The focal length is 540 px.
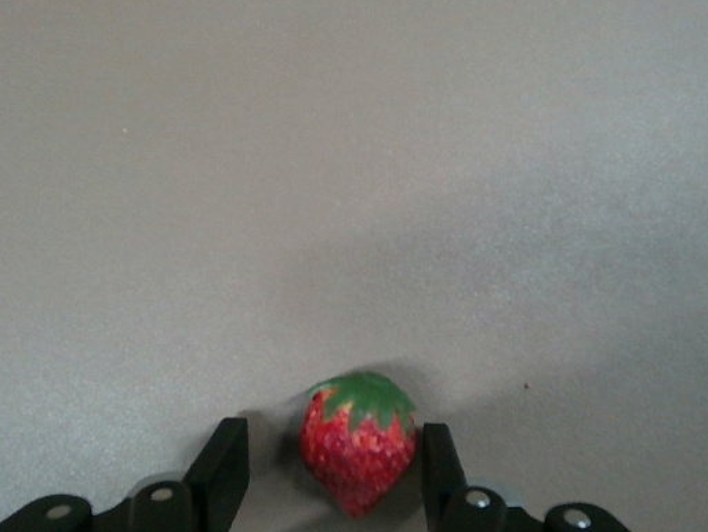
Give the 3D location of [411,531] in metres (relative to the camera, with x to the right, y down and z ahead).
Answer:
(0.017, 0.077, 0.154)

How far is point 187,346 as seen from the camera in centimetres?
16.1

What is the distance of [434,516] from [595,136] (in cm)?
12.8

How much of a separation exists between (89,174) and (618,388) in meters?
0.18

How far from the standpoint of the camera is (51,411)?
6.22 inches

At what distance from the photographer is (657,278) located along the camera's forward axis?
0.545 feet

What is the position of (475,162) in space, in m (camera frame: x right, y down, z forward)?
(0.039, -0.033, 0.172)

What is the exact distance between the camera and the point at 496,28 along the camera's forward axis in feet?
0.59

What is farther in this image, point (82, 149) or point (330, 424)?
point (82, 149)

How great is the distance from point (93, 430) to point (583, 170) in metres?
0.17

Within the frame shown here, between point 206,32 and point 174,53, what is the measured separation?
0.041 ft

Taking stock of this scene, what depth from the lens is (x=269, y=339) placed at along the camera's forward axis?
162 mm

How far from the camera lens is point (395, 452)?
13.9cm

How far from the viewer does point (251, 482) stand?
155 millimetres

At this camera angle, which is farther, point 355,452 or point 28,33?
point 28,33

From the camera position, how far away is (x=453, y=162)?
171 millimetres

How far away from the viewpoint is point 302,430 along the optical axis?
0.15 m

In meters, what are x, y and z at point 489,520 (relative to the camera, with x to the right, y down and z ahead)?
(0.027, 0.051, 0.107)

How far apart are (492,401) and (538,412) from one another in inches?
0.58

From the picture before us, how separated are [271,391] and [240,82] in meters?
0.10
